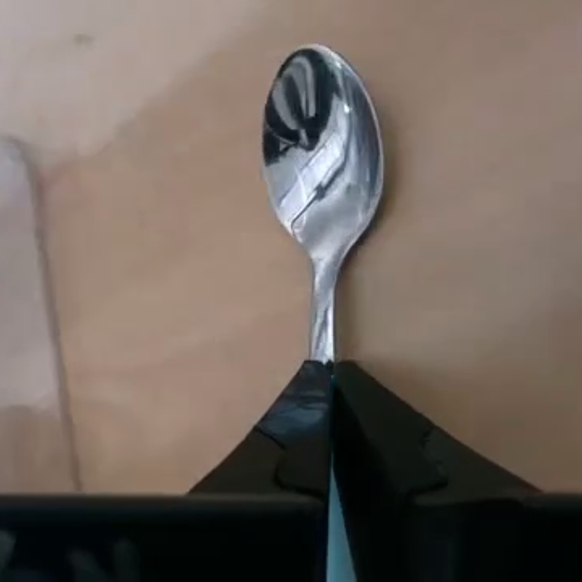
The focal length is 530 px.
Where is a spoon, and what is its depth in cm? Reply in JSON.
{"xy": [322, 136], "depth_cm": 10.6}
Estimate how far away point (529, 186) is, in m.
0.093
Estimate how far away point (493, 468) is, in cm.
6.2
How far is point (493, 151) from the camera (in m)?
0.096
